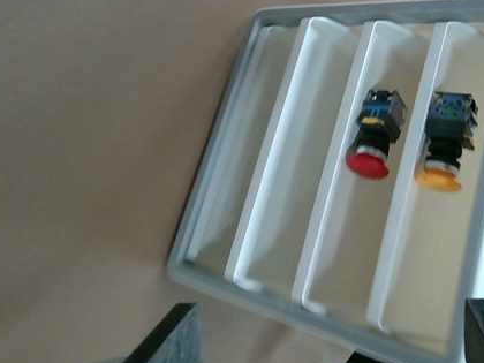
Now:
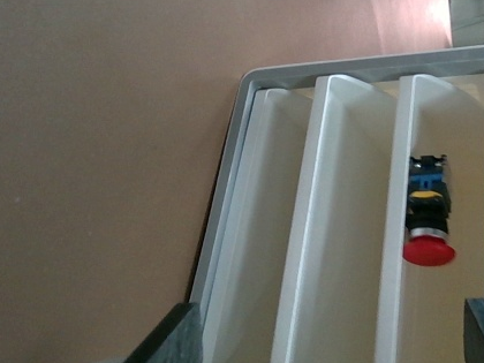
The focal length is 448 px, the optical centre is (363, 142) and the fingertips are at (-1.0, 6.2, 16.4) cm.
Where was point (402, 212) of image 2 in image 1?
[345, 132]
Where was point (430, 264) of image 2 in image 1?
[367, 177]
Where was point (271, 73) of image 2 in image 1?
[274, 12]
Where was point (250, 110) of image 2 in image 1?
[254, 42]
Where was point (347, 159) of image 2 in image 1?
[324, 89]
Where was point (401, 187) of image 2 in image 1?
[348, 112]
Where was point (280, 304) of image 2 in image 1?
[248, 194]
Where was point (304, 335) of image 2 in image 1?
[268, 225]
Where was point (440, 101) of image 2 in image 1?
[405, 45]
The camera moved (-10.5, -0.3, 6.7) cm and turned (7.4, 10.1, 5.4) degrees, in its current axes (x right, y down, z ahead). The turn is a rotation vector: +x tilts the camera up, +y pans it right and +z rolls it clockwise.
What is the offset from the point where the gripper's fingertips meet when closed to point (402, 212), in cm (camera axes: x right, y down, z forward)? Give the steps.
In image 1: (345, 132)
Lens distortion: small
Without the rotation = (345, 132) rotated by (-7.4, -10.1, -5.4) degrees = (266, 196)
Shift in x = 266 - 402 = -136 px
Pixels from centre = 266 - 363 = -97 px
Depth = (focal length × move right - pixels from centre × move ahead) / shift = (448 × (-10.5) - (-97) × 6.7) / (-136) = (-4704 - (-649.9)) / (-136) = -4054.1 / (-136) = 29.8 cm
Right of the camera = (x - centre x) × depth / focal length = (402 - 363) × 29.8 / 448 = 2.6 cm
Down from the camera = (y - centre y) × depth / focal length = (212 - 142) × 29.8 / 448 = 4.7 cm
From the fingertips = (right, down, depth) - fingertips = (2.6, 4.7, 29.8) - (-1.0, 6.2, 16.4) = (3.6, -1.5, 13.4) cm
If I closed now, would that point be between the fingertips? no
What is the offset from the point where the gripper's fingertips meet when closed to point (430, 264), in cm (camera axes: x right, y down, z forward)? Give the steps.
In image 1: (367, 177)
Lens distortion: small
Without the rotation = (367, 177) rotated by (-7.4, -10.1, -5.4) degrees = (293, 240)
Shift in x = 293 - 430 = -137 px
Pixels from centre = 293 - 363 = -70 px
Depth = (focal length × move right - pixels from centre × move ahead) / shift = (448 × (-10.5) - (-70) × 6.7) / (-137) = (-4704 - (-469)) / (-137) = -4235 / (-137) = 30.9 cm
Right of the camera = (x - centre x) × depth / focal length = (430 - 363) × 30.9 / 448 = 4.6 cm
Down from the camera = (y - centre y) × depth / focal length = (264 - 142) × 30.9 / 448 = 8.4 cm
From the fingertips = (right, down, depth) - fingertips = (4.6, 8.4, 30.9) - (-1.0, 6.2, 16.4) = (5.6, 2.2, 14.5) cm
If I closed now, would that point be between the fingertips? no
